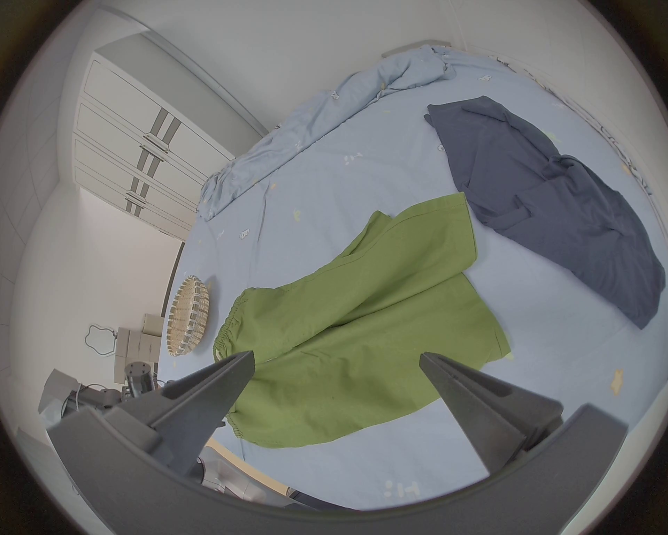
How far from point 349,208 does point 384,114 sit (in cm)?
35.8

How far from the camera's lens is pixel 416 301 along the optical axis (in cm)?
21.2

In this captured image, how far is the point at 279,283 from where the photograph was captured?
37.1 centimetres

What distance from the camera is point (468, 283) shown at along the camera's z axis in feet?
0.63

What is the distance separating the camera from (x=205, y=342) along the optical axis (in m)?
0.46

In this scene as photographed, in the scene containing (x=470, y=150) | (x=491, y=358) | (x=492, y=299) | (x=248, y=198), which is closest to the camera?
(x=491, y=358)

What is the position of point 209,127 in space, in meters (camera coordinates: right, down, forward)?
(-0.847, -0.952, 0.879)

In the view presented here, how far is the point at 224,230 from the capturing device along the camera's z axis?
66.8 centimetres

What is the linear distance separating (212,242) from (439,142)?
34.31 inches

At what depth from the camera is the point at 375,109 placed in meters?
0.46

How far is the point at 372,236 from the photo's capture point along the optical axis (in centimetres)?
28.3

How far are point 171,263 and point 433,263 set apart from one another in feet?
14.77

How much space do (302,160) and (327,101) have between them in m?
0.27

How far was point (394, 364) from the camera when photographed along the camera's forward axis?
206mm

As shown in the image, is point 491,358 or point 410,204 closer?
point 491,358

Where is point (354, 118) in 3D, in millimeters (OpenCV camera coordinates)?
(69, -492, 491)

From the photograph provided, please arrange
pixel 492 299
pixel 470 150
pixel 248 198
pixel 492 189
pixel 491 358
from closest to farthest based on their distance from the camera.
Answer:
pixel 491 358, pixel 492 299, pixel 492 189, pixel 470 150, pixel 248 198

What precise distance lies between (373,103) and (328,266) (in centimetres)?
60.5

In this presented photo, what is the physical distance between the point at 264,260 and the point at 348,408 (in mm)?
361

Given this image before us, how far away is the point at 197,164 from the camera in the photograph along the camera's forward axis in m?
1.05

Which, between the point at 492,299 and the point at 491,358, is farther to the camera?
the point at 492,299

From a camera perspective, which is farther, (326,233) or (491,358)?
(326,233)

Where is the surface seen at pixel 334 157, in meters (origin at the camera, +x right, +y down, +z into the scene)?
(0.001, -0.299, 0.448)
